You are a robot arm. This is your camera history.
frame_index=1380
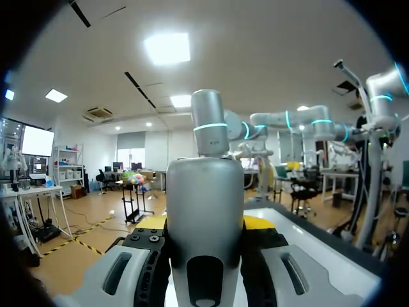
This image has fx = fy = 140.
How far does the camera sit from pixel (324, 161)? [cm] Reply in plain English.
Looks like 382 cm.
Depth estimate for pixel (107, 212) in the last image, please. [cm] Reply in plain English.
Maybe 215 cm.
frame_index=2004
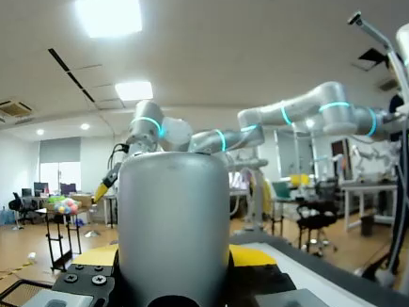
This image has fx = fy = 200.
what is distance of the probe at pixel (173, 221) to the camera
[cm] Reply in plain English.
It's 7 cm away.
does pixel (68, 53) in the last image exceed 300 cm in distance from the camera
No
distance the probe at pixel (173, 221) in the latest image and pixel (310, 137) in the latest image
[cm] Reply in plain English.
Looks like 571 cm.
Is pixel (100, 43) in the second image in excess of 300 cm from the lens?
No
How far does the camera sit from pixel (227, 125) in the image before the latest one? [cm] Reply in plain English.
It's roughly 43 cm from the lens.
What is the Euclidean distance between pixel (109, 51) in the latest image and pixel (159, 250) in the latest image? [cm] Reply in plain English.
Roughly 265 cm in a straight line.
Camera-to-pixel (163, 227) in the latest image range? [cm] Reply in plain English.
Depth: 7 cm.
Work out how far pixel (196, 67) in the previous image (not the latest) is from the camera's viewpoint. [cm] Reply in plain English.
The depth is 195 cm.
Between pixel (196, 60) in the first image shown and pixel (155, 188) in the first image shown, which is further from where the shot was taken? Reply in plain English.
Pixel (155, 188) in the first image shown, by depth.
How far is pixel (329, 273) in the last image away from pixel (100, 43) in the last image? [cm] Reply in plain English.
About 265 cm, straight-line.
